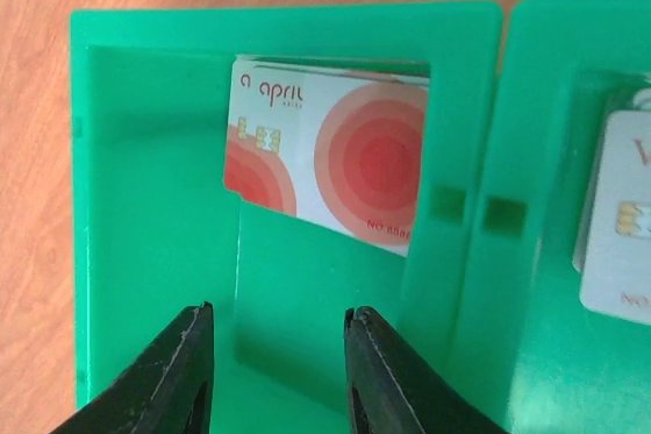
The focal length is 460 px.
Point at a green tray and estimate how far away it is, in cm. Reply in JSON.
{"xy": [161, 226], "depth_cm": 16.9}
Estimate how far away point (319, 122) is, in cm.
16.3
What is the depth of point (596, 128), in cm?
12.7
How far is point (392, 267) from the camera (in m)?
0.17
